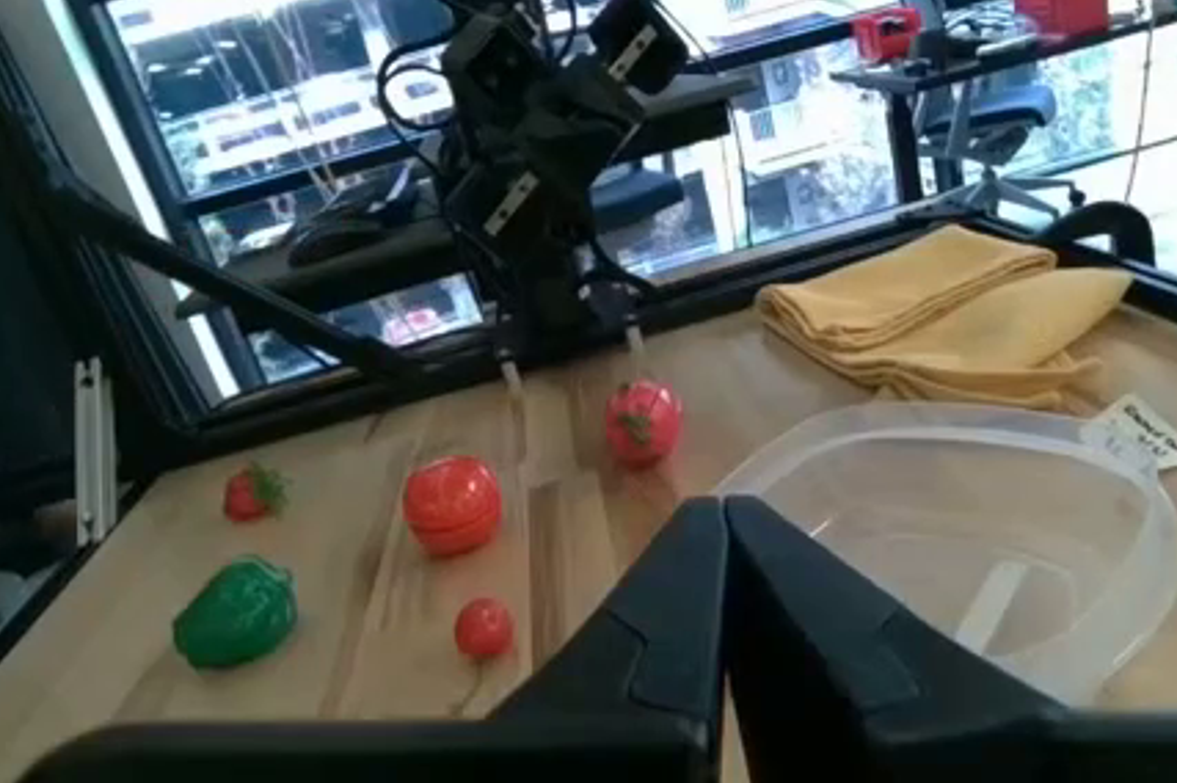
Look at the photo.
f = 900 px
**Question:** Wider than 2.8 cm? I mean the tomato @ [643, 409]. Format: JSON
**Answer:** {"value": true}

